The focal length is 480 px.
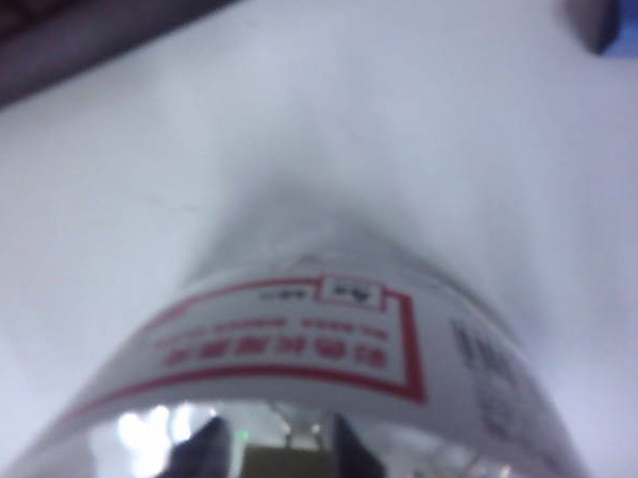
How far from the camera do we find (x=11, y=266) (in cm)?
12.1

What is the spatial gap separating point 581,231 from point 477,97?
0.030m

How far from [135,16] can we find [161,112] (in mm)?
22

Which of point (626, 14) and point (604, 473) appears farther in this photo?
point (604, 473)

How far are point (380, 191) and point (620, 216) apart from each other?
0.042 metres

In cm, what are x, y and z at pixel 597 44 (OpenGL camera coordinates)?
(4.4, 3.1, -7.7)

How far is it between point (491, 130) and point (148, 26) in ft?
0.200

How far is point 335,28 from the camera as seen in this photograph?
0.283 feet

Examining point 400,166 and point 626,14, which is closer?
point 626,14

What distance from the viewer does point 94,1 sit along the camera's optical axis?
78mm

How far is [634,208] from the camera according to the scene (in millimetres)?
82

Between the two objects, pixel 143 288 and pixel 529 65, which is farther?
pixel 143 288

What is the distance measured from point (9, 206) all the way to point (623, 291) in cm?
13.2

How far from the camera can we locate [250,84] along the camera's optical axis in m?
0.093

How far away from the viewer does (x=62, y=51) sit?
84mm

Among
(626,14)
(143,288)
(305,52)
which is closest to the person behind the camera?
(626,14)

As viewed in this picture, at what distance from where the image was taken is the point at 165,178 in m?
0.103

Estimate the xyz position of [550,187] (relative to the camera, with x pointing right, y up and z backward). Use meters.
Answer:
(0.041, 0.009, -0.084)

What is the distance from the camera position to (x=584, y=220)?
0.277 ft

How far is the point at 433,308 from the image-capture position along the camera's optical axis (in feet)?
0.313

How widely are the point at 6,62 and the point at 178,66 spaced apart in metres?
0.029

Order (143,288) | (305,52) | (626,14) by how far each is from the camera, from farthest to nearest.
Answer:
(143,288) → (305,52) → (626,14)

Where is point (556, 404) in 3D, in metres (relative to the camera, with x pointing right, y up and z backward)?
(0.047, -0.033, -0.095)
